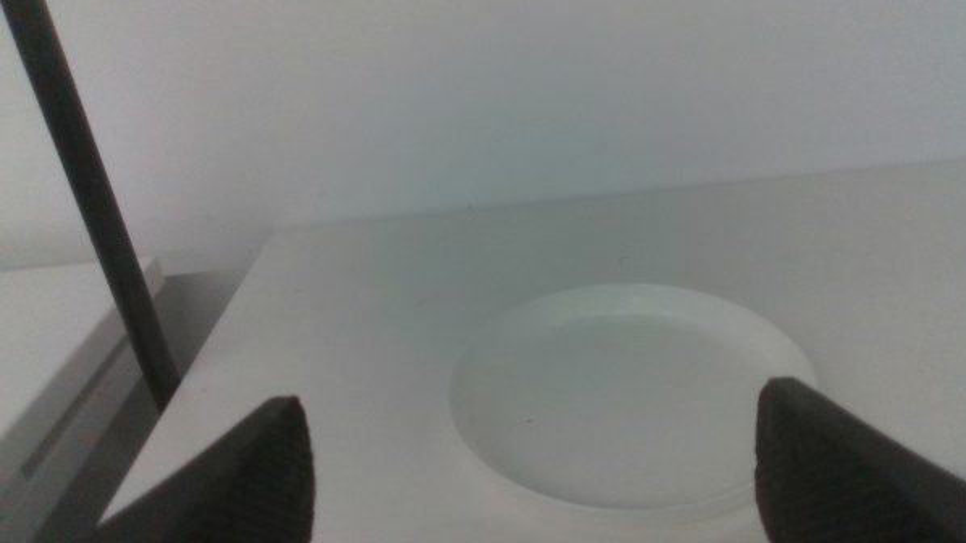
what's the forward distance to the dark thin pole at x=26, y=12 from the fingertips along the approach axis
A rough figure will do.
28 centimeters.
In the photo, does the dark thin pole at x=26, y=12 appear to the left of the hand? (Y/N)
Y.
